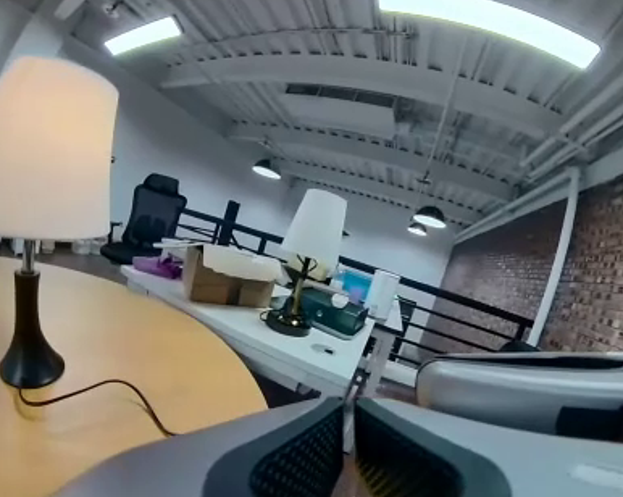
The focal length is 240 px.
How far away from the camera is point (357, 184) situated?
4881 mm

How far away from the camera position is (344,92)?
2.655 m

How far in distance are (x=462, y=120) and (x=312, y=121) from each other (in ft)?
6.649

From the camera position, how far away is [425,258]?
444.0 centimetres

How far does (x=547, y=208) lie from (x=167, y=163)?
5689mm

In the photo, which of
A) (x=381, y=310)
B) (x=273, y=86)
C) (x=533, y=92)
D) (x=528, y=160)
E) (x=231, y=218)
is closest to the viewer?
(x=381, y=310)

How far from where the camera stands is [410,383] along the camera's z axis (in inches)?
78.19

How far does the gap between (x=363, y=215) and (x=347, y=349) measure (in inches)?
180.42

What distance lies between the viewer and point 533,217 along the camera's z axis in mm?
2354

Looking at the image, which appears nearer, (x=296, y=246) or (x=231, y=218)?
(x=296, y=246)

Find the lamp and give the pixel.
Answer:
[29, 173]

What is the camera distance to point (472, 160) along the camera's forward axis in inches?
118.48

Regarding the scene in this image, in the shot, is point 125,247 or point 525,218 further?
point 525,218

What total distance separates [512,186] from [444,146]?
1.478m

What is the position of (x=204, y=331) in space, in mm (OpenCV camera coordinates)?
(-254, 187, 534)

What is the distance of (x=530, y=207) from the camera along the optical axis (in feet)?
8.065

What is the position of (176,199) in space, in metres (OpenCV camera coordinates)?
(-1.304, -0.489, 2.265)

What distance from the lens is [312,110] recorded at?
10.092 feet
